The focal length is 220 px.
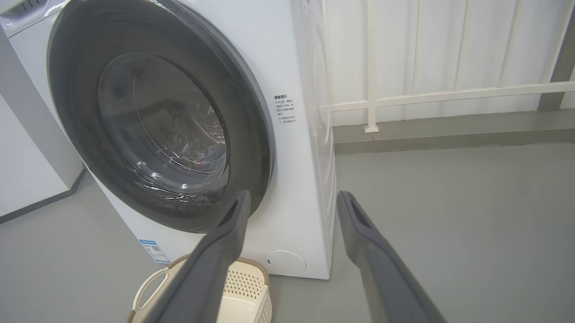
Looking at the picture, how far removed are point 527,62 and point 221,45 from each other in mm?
1417

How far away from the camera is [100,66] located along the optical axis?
0.389 meters

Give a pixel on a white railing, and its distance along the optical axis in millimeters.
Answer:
[372,89], 1145 millimeters

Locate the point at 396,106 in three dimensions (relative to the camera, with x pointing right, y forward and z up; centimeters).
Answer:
(62.6, 124.3, 42.0)

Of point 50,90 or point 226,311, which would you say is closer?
point 50,90

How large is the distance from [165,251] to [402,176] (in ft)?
3.150

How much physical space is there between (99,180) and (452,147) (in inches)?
55.41

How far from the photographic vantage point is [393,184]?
3.028 ft

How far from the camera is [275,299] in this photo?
0.590 meters

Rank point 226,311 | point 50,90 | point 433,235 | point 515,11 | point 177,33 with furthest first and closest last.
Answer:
1. point 515,11
2. point 433,235
3. point 226,311
4. point 50,90
5. point 177,33

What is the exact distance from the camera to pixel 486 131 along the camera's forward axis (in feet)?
3.309

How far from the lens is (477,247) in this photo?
601 mm

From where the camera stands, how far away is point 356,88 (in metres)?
1.185

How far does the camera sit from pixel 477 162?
93.7 cm

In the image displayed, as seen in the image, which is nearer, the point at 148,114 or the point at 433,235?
the point at 148,114

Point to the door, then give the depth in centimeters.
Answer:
(72, 89), 40.8 centimeters

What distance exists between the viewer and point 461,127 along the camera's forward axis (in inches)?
42.58

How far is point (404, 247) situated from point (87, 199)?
1.750 meters

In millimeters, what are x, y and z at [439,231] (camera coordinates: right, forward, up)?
(474, 674, -161)
